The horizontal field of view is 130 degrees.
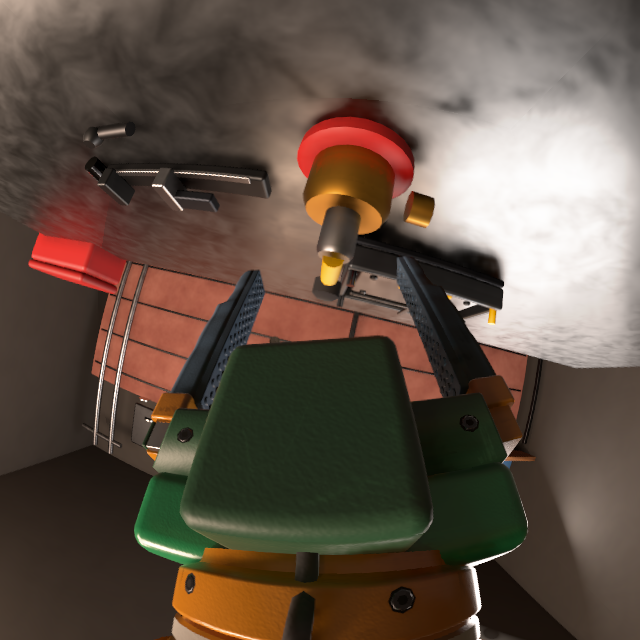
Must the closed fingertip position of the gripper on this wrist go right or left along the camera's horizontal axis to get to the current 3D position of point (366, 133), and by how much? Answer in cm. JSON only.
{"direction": "right", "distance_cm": 2.7}

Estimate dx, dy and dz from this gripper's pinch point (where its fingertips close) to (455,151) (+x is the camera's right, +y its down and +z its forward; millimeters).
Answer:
(97, -101, 5)

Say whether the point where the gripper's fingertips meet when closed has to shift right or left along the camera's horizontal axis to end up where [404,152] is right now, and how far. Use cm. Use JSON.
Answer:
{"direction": "right", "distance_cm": 5.7}

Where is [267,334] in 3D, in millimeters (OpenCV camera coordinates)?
(-480, 133, 2557)

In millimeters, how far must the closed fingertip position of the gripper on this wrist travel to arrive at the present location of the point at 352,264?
200

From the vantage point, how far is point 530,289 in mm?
358

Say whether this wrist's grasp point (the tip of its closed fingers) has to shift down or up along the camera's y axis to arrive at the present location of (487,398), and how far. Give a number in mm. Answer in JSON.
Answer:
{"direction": "down", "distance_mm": 49}

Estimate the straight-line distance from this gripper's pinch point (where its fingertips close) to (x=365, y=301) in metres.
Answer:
0.37

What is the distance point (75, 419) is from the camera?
2.36m

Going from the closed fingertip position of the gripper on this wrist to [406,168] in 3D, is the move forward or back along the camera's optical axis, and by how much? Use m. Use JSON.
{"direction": "forward", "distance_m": 0.024}

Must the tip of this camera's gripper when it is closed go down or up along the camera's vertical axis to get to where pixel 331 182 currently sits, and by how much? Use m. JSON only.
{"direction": "up", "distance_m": 0.067}

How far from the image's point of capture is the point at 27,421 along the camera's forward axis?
5.214 ft

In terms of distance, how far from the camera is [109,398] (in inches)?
110.04

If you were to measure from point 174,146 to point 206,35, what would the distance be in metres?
0.15

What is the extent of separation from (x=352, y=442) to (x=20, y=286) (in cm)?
298.0

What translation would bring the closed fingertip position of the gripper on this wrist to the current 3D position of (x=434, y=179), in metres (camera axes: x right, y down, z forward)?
(0.094, -0.096, 0.046)

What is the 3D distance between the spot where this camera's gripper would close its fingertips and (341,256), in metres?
0.04

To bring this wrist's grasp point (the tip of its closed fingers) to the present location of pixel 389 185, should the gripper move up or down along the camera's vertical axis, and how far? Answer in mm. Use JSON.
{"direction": "up", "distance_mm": 74}

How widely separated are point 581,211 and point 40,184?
799 millimetres

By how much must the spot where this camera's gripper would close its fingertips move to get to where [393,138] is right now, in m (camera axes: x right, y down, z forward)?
(0.048, -0.104, 0.004)
